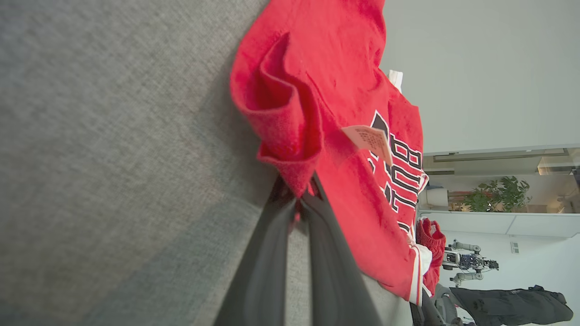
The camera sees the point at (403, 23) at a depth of 22.0 in.
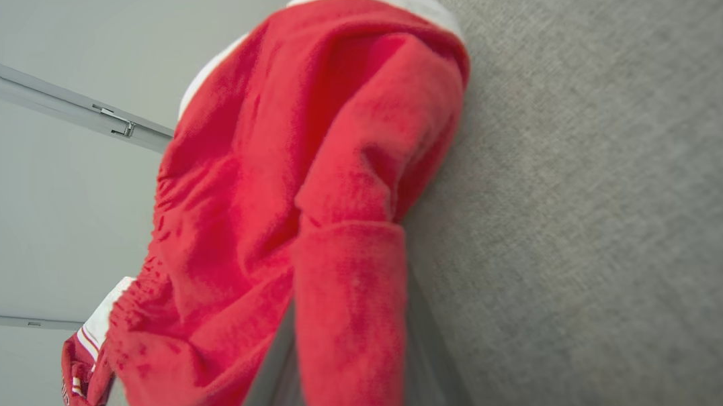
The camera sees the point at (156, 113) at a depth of 24.0 in.
